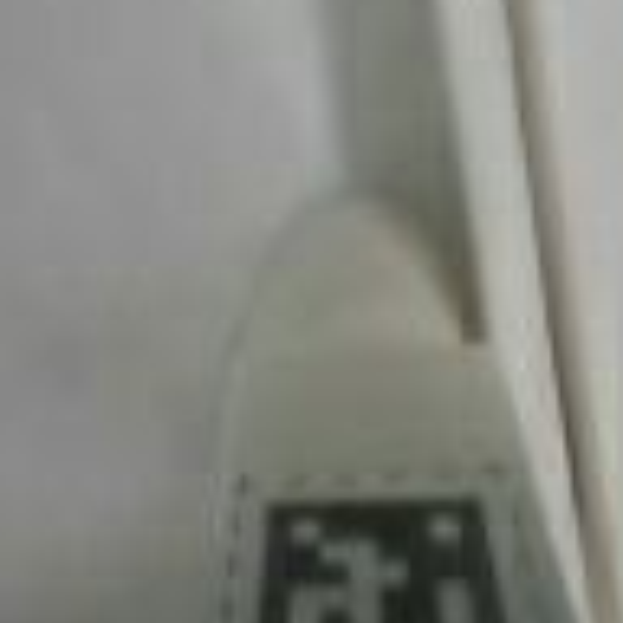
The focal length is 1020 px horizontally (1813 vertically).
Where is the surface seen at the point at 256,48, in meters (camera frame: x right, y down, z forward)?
(-0.008, -0.020, 0.141)

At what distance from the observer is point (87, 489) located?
15.2cm

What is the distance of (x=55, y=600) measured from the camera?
0.507 feet

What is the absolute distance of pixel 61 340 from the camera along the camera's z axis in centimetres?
14.8

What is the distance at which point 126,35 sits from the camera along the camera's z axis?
14.0 centimetres

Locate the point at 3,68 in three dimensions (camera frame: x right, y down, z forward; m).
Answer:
(-0.042, -0.019, 0.140)

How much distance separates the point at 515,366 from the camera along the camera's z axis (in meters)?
0.12

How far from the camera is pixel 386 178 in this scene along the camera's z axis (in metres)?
0.14

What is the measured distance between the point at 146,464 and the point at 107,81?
0.106ft

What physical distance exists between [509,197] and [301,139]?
0.03m

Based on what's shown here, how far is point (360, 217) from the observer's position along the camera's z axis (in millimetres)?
138

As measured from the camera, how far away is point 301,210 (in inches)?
5.68

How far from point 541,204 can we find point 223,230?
47mm

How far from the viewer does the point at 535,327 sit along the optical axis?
0.12 m

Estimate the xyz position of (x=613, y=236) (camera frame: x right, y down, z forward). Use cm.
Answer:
(3.5, -0.5, 12.0)
